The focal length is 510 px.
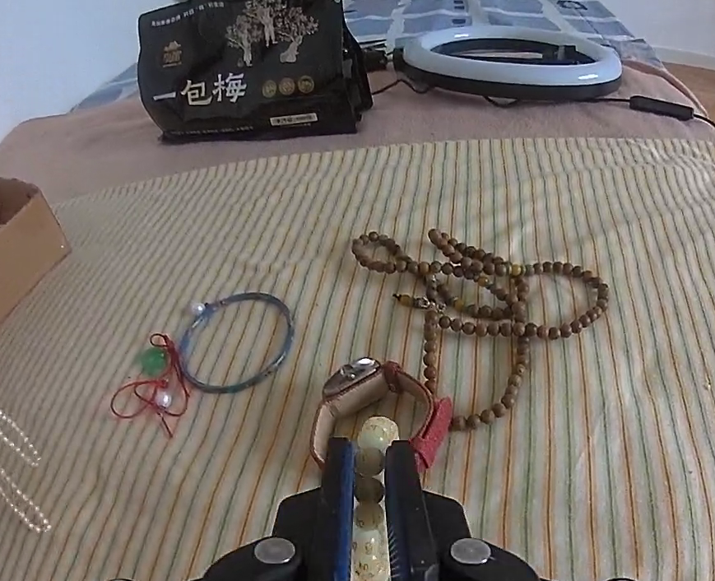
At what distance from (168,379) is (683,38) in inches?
73.00

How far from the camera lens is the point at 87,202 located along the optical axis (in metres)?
0.450

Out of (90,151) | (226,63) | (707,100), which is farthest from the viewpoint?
(707,100)

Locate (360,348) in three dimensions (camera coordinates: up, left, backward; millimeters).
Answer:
(-30, -2, -264)

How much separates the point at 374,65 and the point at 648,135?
0.327m

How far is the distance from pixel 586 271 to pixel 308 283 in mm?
165

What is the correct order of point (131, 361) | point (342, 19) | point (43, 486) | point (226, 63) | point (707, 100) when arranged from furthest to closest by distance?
point (707, 100)
point (226, 63)
point (342, 19)
point (131, 361)
point (43, 486)

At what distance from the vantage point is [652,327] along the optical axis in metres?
0.244

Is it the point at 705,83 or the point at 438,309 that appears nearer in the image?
the point at 438,309

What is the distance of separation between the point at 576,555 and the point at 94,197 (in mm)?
494

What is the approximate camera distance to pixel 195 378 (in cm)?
26.4

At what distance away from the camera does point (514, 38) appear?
23.30 inches

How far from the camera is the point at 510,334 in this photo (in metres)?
0.248

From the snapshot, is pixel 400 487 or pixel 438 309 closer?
pixel 400 487

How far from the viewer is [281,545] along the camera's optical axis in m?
0.075

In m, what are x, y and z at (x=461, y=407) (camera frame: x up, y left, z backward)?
(-0.055, -0.049, -0.230)

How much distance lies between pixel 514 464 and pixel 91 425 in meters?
0.225

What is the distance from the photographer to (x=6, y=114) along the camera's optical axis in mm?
674

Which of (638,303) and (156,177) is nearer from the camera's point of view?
(638,303)

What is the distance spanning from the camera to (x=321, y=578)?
0.070m

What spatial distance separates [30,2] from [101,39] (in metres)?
0.216

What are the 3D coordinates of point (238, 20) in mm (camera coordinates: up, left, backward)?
(260, 113, -427)

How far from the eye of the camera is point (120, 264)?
358 millimetres
